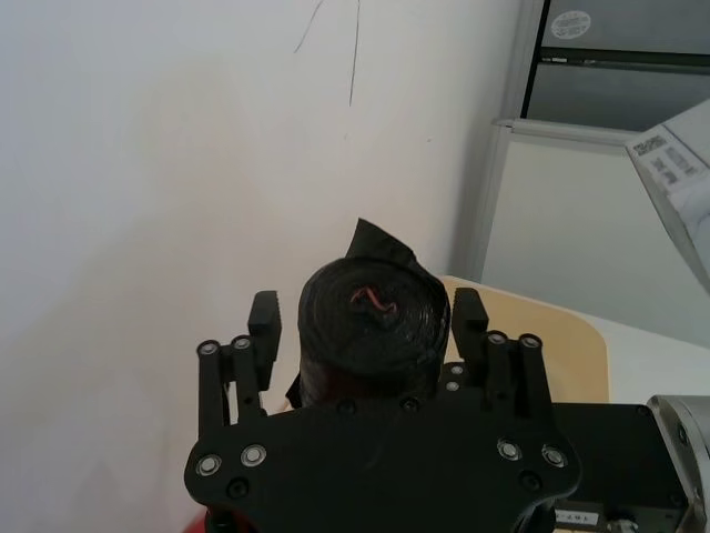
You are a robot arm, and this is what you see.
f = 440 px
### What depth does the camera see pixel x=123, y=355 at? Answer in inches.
Close to 8.5 in.

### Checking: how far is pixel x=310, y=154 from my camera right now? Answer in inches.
13.3 in.

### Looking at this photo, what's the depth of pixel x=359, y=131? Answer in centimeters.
The depth is 40.4 cm.

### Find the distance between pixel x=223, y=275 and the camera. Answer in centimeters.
Estimated at 27.7 cm.

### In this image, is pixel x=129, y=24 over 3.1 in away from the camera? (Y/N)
Y

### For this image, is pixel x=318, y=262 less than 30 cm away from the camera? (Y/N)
N

